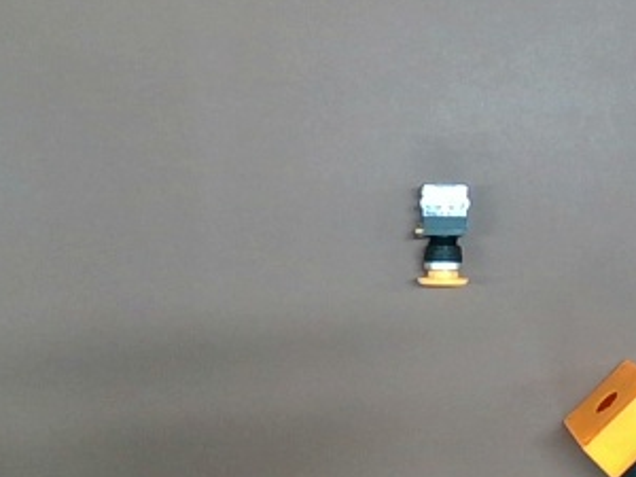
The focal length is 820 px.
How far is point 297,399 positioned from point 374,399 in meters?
0.061

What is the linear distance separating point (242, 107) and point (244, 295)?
14.7cm

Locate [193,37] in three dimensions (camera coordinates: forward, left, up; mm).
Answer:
(645, 94, 155)

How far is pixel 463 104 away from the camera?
62.5 centimetres

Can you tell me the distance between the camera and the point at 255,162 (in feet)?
2.119

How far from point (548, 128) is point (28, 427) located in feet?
1.562

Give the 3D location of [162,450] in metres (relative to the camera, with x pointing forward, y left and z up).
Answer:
(0.669, 0.123, -0.170)

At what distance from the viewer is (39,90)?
661 mm

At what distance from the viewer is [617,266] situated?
62.1cm

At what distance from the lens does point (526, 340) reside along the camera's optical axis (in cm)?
63.2

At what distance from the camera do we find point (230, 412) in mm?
662

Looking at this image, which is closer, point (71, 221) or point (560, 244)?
point (560, 244)

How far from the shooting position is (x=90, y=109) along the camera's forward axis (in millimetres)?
658

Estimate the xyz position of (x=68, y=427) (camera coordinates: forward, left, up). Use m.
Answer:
(0.676, 0.198, -0.152)

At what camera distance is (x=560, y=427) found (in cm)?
63.4

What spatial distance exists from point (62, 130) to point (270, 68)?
6.71 inches

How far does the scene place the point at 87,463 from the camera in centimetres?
67.6

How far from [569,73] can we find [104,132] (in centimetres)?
36.3

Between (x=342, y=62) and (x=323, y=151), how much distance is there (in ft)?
0.229

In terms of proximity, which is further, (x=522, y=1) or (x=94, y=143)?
(x=94, y=143)

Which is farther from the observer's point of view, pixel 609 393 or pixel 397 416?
pixel 397 416
